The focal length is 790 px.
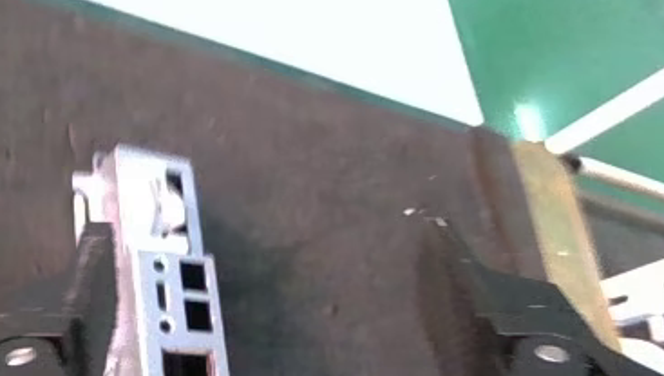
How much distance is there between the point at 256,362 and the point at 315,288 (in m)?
0.04

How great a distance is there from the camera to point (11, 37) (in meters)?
0.26

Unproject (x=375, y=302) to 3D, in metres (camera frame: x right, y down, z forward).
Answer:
(0.016, 0.045, 0.309)

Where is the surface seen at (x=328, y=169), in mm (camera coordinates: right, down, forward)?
(-3, -7, 330)

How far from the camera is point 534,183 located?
40.3cm

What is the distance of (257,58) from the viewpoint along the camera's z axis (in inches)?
13.33

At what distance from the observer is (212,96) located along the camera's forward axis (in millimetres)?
309

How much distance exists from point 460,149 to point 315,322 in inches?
5.59

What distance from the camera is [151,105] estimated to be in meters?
0.29

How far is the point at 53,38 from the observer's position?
0.897 ft

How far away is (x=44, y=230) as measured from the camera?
235 mm

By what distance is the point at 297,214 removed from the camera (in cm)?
30.6

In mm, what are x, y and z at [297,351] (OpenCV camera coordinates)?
(-13, 57, 273)

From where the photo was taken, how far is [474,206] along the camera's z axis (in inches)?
14.80
